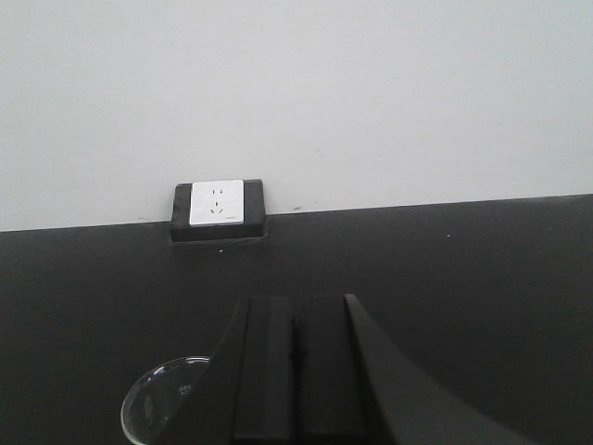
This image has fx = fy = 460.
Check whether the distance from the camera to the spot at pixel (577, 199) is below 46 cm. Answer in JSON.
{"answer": false}
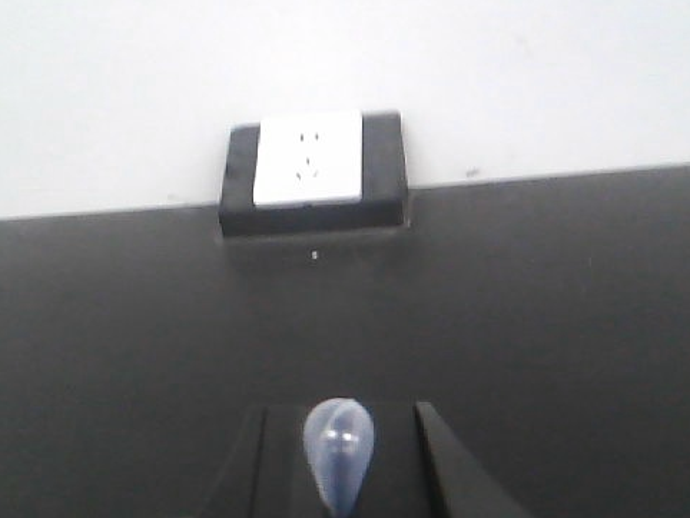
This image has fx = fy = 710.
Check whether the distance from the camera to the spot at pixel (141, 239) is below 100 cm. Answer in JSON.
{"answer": true}
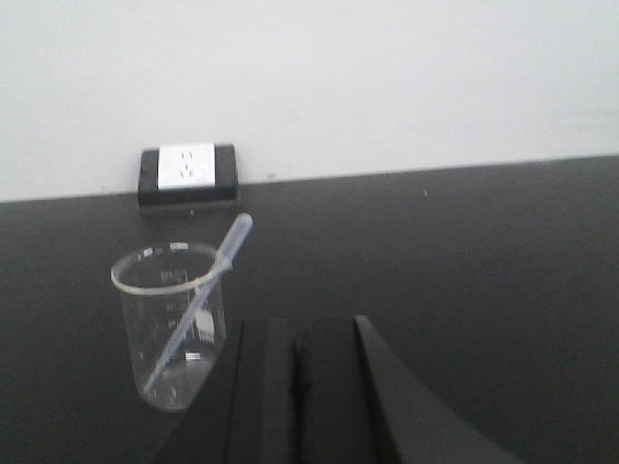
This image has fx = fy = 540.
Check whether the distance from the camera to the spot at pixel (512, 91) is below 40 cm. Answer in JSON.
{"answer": false}
